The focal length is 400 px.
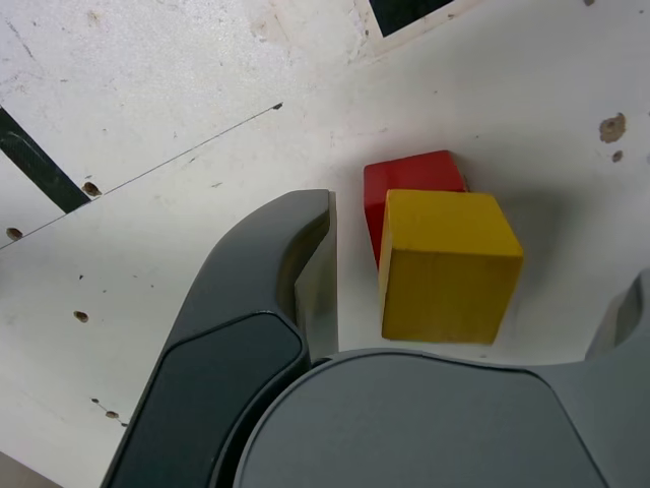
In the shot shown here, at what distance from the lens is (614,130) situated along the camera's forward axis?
170 millimetres

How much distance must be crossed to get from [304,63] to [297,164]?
4.5cm

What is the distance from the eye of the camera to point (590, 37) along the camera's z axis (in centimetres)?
15.1

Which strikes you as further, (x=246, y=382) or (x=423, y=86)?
(x=423, y=86)

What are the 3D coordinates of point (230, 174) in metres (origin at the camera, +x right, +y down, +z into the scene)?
(-0.045, -0.035, 0.195)

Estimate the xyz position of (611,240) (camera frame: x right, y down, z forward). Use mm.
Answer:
(149, -2, 201)

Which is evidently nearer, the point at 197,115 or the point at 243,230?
the point at 243,230

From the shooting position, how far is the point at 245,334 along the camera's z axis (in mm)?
74

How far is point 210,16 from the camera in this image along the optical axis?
0.511ft

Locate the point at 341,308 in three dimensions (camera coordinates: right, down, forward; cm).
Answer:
(1.2, 3.9, 24.1)

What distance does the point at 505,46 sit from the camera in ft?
0.509

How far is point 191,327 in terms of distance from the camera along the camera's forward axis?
7.7 cm

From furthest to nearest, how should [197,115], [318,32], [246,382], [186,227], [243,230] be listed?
[186,227] → [197,115] → [318,32] → [243,230] → [246,382]

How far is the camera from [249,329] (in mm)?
74

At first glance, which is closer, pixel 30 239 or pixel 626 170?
pixel 626 170

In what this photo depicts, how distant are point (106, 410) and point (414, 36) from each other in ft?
1.153

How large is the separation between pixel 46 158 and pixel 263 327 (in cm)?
18.5

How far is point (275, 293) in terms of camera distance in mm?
82

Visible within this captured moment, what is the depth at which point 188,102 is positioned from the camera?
0.176 metres

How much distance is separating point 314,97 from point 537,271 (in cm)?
15.1

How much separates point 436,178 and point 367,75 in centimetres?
5.2

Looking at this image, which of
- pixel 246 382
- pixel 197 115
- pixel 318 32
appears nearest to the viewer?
pixel 246 382

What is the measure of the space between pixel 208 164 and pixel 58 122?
2.83 inches
